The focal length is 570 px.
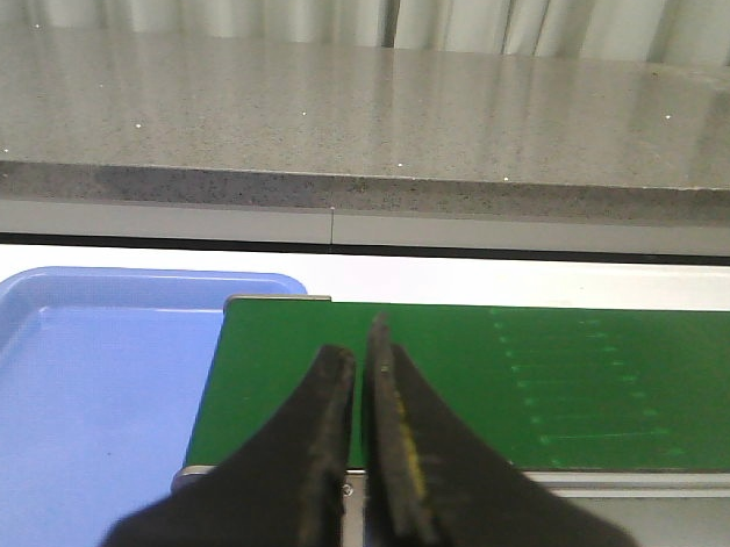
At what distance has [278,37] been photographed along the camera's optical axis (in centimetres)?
102.4

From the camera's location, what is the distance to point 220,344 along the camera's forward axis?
38.7cm

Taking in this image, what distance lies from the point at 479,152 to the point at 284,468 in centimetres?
61.2

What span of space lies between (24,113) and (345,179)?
38.7 centimetres

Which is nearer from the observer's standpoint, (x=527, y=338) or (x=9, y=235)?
(x=527, y=338)

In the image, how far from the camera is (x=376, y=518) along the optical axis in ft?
0.335

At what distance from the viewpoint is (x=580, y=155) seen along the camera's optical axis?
2.143ft

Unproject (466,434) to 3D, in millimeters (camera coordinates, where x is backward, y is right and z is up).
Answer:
(-80, 14, -22)

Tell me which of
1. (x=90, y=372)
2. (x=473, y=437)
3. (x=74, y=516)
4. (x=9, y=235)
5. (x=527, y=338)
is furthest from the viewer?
(x=9, y=235)

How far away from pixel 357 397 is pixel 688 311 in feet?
0.889

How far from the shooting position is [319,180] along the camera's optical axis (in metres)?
0.571

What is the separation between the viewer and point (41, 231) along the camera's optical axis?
600 mm

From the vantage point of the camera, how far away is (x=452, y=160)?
2.030 feet

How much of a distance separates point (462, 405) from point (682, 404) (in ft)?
0.456

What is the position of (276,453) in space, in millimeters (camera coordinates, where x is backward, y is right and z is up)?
(-72, -11, -22)

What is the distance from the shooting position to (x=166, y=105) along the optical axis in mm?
708

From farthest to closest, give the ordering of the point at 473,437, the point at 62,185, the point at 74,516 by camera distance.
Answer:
the point at 62,185 > the point at 74,516 > the point at 473,437

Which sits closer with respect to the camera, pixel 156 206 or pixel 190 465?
pixel 190 465

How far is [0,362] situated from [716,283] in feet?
2.222

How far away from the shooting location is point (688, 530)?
1.176 feet

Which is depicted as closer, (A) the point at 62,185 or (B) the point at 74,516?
(B) the point at 74,516

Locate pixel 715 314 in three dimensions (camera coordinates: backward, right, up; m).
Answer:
(-0.442, 0.266, -0.031)

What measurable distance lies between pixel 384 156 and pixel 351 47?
0.499m
